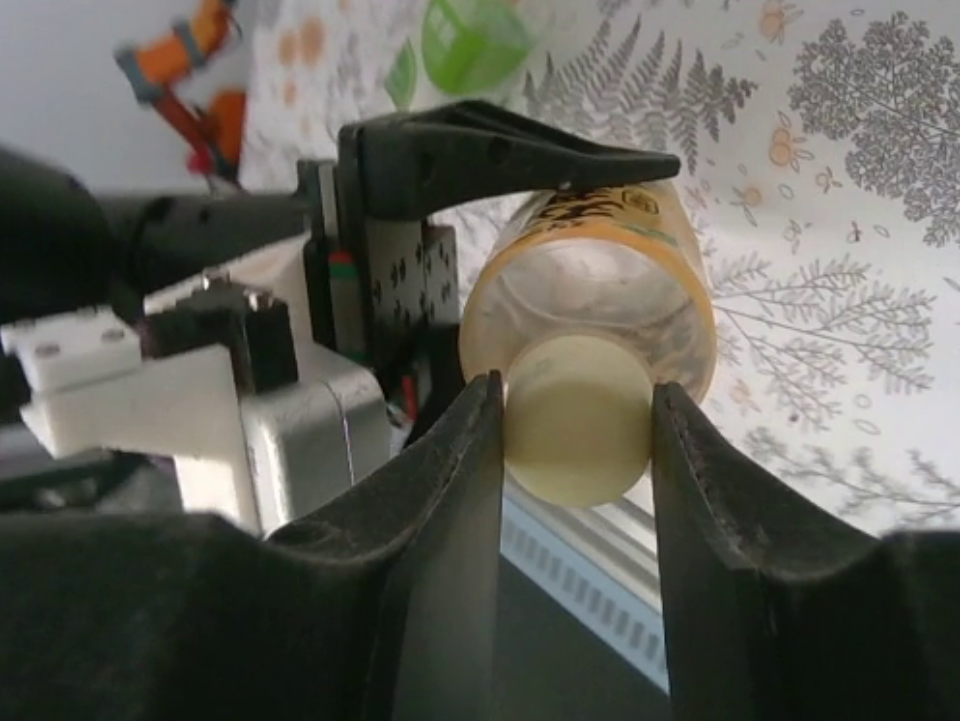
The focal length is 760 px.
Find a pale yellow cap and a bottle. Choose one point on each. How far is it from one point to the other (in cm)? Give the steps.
Pale yellow cap: pixel (576, 432), depth ≈ 11.0 cm
Bottle: pixel (590, 306), depth ≈ 18.5 cm
Gap across the image ≈ 1.7 cm
Depth gap = 18.5 - 11.0 = 7.5 cm
Distance = √(gap across the image² + depth gap²) = √(1.7² + 7.5²) = 7.7 cm
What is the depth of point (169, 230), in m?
0.212
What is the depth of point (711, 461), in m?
0.100
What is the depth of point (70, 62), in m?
0.642
